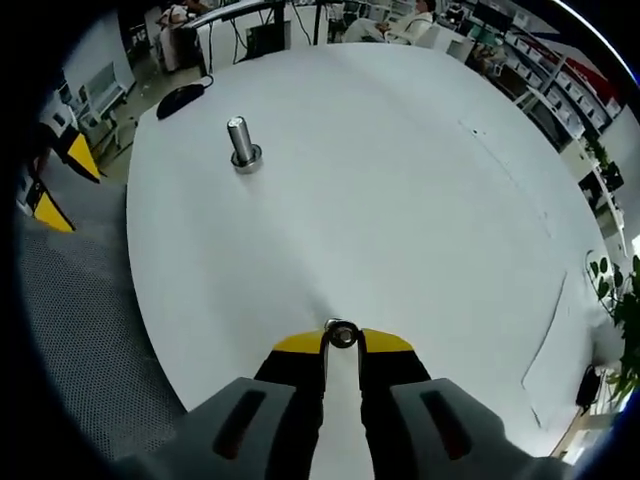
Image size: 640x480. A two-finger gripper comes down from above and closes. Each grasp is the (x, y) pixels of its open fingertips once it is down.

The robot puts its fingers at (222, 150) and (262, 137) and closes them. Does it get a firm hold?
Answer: Yes

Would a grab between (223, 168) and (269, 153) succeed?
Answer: No

